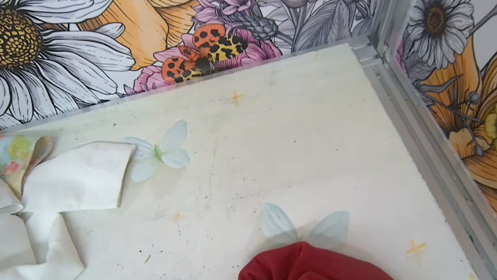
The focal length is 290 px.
How broad is the cloth @ (78, 180) (mm)? Format: JSON
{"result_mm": 90}
Longest visible extent of the cloth @ (78, 180) (mm)? Format: JSON
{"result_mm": 144}
The cloth @ (78, 180) — depth (mm)? Format: JSON
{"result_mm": 407}
